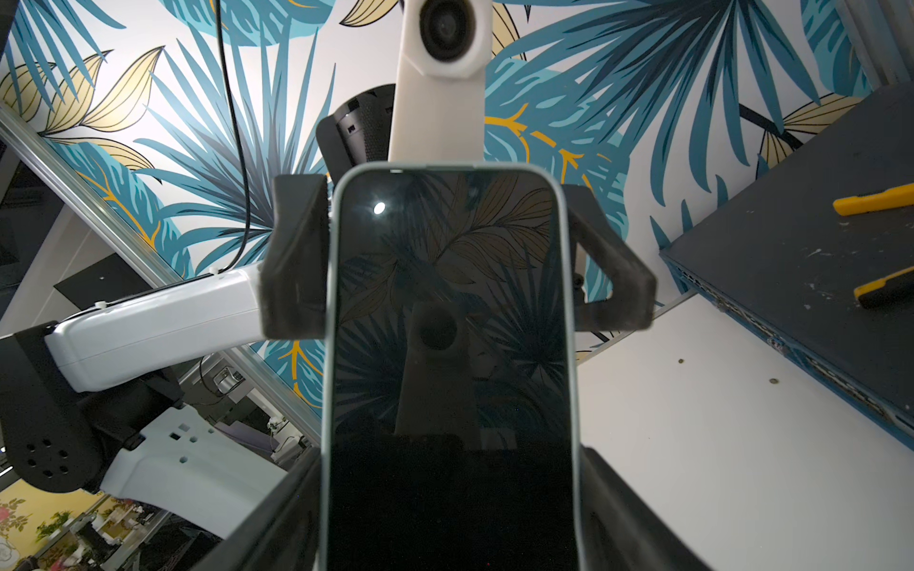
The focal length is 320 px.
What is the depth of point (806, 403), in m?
0.265
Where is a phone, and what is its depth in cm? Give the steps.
Position in the image: (449, 484)
Edge pixels: (326, 366), (573, 365)
Apparent span = √((573 - 326)² + (366 - 365)²) = 247 px
Real span ≈ 6.8 cm
Distance from the camera = focal length · real span / apparent span = 320 · 6.8 / 247 = 8.8 cm
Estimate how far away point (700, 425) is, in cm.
30.8
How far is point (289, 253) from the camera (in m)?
0.077
